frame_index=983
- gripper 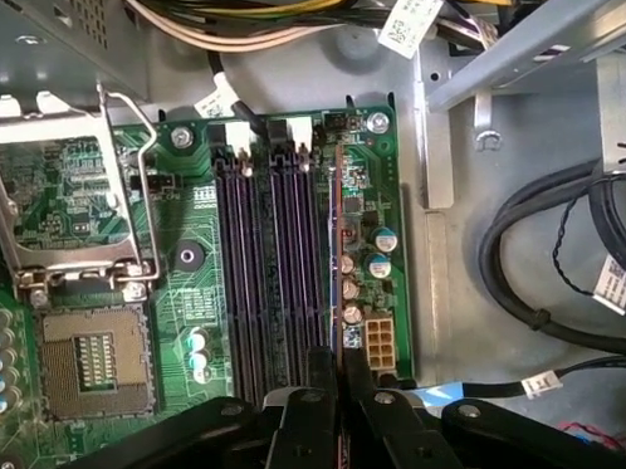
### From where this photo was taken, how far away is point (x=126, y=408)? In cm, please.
18.3 centimetres

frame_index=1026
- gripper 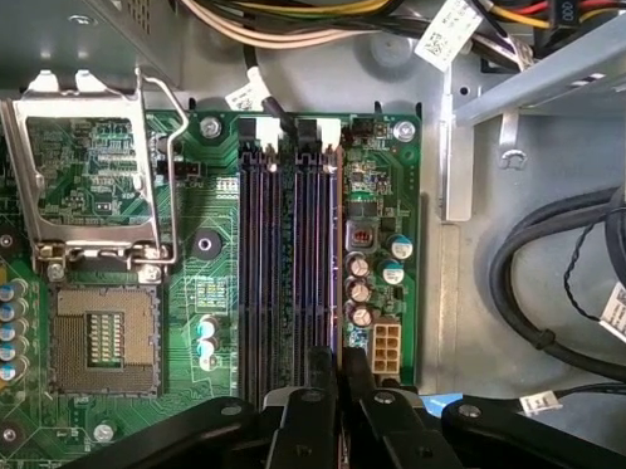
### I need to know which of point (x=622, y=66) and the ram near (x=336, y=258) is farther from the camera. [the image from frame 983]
The ram near (x=336, y=258)

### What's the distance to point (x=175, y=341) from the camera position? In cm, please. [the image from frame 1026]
18.7 centimetres

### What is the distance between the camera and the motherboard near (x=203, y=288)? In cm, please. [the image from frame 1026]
18.6 centimetres

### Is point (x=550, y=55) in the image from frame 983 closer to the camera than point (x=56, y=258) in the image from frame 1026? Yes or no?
Yes

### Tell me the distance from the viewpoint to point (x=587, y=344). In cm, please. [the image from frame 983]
19.0 centimetres

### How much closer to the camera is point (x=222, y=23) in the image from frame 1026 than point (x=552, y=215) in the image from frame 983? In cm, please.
3.0 centimetres

